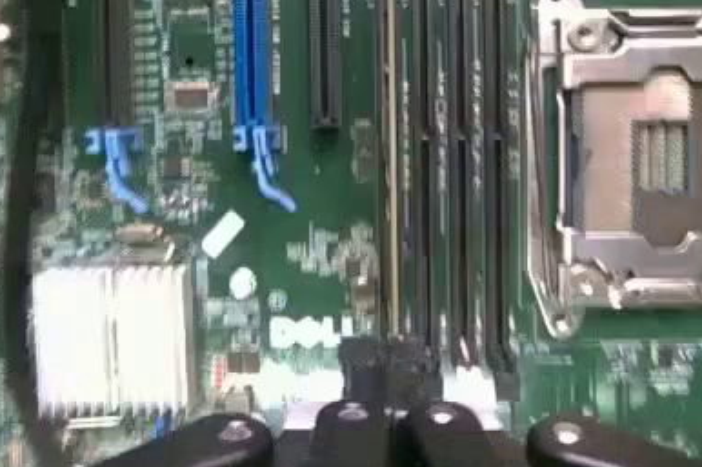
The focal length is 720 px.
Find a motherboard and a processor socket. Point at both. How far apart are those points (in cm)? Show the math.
Motherboard: pixel (437, 57), depth: about 20.6 cm
Processor socket: pixel (659, 157), depth: about 20.3 cm
Gap in the image plane: about 6.9 cm
Depth gap = 20.6 - 20.3 = 0.3 cm
Distance = sqrt(gap in the image plane^2 + depth gap^2) = sqrt(6.9^2 + 0.3^2) = 6.9 cm
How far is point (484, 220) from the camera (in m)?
0.21
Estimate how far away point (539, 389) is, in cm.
20.9
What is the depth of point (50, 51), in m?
0.20
